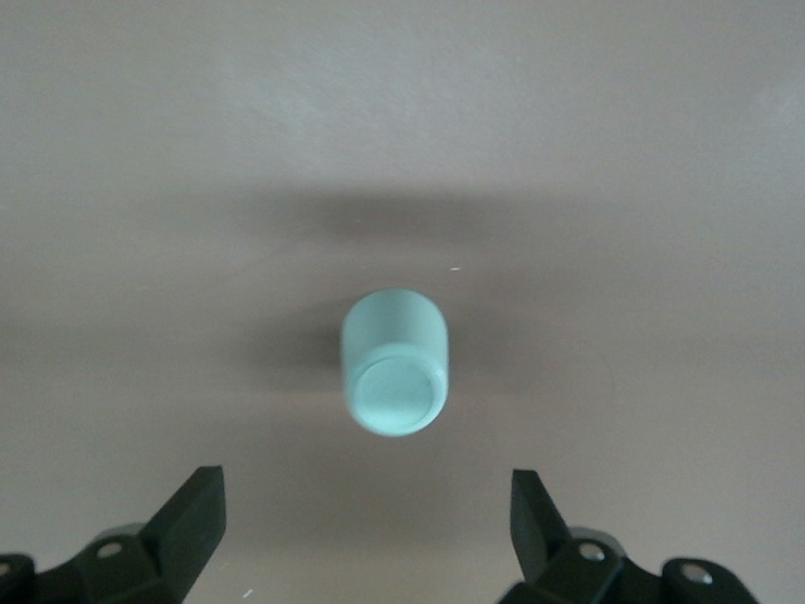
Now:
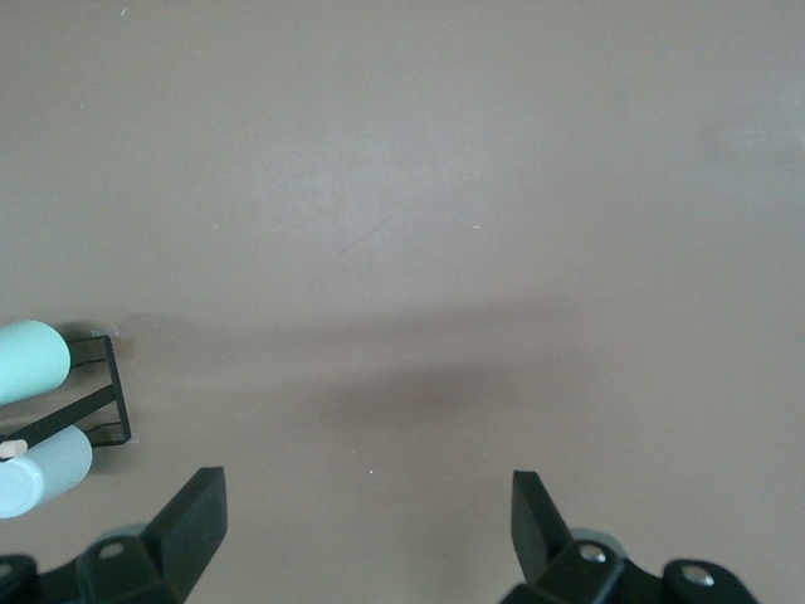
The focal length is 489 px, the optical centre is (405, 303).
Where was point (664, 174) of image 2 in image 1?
[785, 229]
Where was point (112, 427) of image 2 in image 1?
out of view
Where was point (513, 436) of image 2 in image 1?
[459, 576]
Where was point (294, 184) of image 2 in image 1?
[137, 151]
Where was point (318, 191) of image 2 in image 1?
[180, 171]
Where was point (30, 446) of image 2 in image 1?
out of view
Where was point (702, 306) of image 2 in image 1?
[780, 437]
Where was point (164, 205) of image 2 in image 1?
out of view
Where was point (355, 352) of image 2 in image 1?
[228, 439]
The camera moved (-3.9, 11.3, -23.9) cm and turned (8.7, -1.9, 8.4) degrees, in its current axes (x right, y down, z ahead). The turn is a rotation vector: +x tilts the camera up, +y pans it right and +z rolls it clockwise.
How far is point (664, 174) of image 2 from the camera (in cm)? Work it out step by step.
Same point in image 1: (785, 229)
Lens distortion: small
Corrected for the turn = (785, 229) rotated by (-8.7, 1.9, -8.4) degrees = (794, 247)
Parallax in x = 794 − 664 = 130 px
Pixels from centre = 794 − 405 = 389 px
Depth = (focal length × move right − pixels from centre × move ahead) / parallax = (489 × (-3.9) − 389 × (-23.9)) / 130 = (-1907.1 − (-9297.1)) / 130 = 7390 / 130 = 56.8 cm
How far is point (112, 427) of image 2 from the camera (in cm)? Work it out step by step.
Same point in image 1: out of view, so can't triangulate
Estimated depth ≈ 57.9 cm
